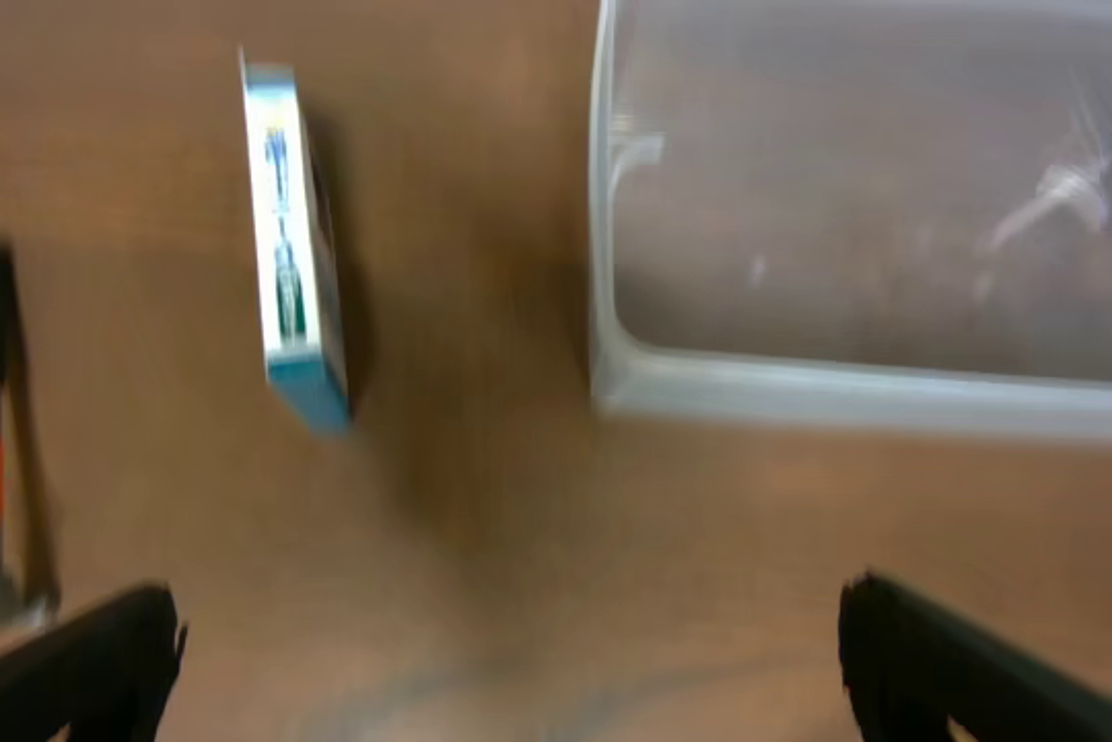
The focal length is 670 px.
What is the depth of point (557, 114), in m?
0.371
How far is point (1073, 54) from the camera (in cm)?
40.1
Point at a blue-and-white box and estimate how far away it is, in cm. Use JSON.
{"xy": [293, 250], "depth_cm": 25.1}
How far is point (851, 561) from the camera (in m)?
0.300
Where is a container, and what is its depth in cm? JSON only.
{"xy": [880, 161], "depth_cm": 37.0}
